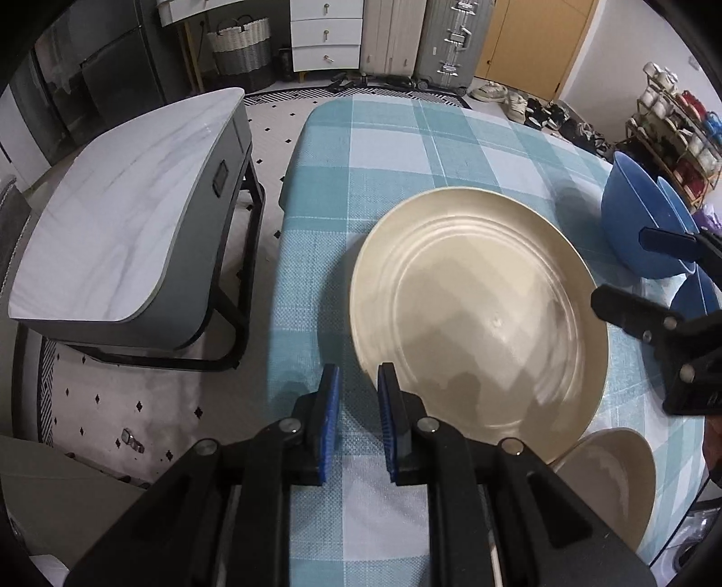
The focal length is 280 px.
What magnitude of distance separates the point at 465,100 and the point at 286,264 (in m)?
1.656

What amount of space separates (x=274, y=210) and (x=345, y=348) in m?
0.706

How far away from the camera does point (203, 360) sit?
0.553m

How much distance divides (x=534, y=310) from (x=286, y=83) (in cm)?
165.7

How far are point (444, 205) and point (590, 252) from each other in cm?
18.8

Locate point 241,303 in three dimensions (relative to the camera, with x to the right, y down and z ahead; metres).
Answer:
(-0.280, 0.008, 0.622)

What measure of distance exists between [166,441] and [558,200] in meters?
0.855

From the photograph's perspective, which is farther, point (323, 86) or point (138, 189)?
point (323, 86)

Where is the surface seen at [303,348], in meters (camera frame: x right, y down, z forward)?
(-0.032, 0.029, 0.161)

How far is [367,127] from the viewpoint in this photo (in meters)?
0.259

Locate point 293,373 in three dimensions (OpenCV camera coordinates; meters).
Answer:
(-0.038, 0.043, 0.155)

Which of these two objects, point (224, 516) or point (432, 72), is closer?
point (224, 516)

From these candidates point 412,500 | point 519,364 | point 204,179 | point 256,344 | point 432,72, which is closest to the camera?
point 412,500

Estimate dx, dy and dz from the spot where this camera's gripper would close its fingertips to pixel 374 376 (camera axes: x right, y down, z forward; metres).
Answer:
(0.008, 0.003, 0.003)

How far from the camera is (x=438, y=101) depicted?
1.138 m

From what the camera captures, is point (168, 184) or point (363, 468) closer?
point (363, 468)

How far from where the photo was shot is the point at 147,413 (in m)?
0.499

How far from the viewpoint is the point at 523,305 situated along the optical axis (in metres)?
0.175

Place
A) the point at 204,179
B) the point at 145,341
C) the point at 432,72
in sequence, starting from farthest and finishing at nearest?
the point at 432,72, the point at 204,179, the point at 145,341

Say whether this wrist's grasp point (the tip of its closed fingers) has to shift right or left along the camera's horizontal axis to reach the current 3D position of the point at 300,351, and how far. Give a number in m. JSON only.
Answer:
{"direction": "left", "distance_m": 0.034}

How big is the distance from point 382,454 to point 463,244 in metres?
0.152

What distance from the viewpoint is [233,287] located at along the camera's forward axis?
0.645m

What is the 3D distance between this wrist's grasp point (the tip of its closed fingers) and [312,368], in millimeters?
38

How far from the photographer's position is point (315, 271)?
183 mm

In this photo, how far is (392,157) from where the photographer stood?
9.40 inches

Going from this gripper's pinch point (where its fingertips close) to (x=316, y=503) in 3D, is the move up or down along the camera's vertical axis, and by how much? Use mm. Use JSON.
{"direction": "down", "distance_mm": 79}

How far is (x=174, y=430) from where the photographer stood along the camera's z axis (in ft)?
1.621
